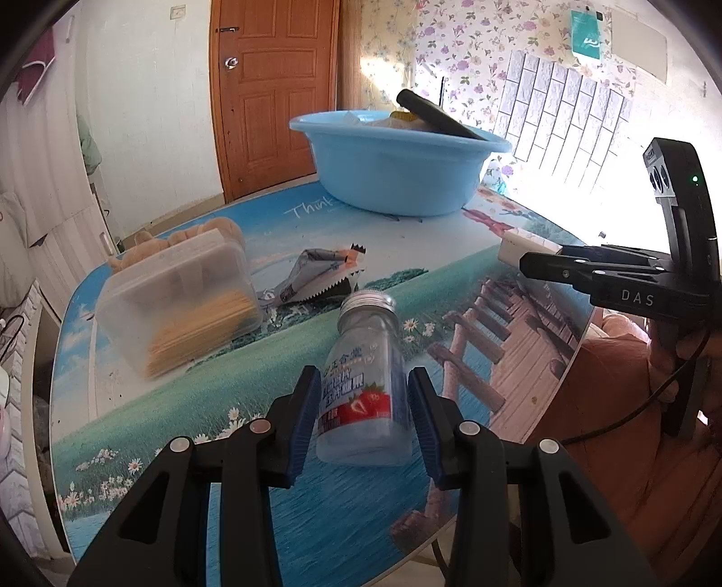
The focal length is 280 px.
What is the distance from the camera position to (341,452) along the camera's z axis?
0.312 feet

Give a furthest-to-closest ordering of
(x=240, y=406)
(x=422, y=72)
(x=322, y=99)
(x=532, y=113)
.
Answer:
(x=322, y=99) → (x=422, y=72) → (x=532, y=113) → (x=240, y=406)

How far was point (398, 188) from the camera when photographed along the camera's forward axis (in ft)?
0.796

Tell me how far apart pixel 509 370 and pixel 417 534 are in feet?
0.349

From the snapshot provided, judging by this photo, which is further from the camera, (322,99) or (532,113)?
(322,99)

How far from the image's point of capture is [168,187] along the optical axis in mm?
1193

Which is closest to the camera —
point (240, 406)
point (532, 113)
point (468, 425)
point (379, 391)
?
point (468, 425)

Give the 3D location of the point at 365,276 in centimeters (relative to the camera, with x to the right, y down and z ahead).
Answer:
(0.2, -1.9, 20.6)

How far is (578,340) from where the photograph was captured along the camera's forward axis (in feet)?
0.535

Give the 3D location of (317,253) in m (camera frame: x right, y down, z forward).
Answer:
(-0.030, -0.033, 0.184)

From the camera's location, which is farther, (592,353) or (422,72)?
(422,72)

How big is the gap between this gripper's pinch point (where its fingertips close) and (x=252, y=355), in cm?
6.6

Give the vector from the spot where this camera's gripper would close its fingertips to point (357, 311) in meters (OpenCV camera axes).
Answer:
(-0.002, -0.030, 0.014)

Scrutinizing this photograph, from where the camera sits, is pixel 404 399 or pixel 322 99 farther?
pixel 322 99

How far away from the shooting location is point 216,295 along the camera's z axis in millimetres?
134

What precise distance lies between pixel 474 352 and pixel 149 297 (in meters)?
0.184

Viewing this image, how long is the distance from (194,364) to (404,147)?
217mm

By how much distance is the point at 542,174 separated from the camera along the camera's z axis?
42.36 inches

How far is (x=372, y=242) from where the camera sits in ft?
0.794

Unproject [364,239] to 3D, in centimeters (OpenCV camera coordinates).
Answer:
(0.2, -5.6, 24.4)

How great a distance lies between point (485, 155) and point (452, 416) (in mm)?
243

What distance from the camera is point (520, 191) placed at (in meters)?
1.223

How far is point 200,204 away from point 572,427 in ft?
6.005

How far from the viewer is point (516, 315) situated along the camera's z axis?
181 mm

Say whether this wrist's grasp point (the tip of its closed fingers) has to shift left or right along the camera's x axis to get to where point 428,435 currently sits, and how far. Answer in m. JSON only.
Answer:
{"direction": "right", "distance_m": 0.021}

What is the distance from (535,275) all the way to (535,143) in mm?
1346

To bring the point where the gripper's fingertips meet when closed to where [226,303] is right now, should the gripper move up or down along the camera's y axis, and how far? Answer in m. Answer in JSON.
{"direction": "up", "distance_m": 0.034}
